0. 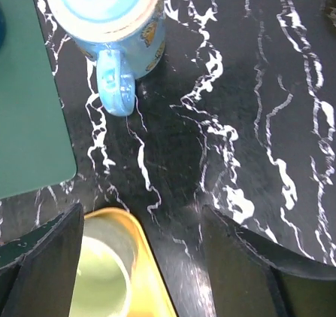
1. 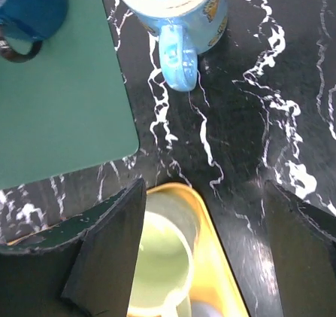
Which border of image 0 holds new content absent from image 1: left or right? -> Right
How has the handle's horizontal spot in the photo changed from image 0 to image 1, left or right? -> Right
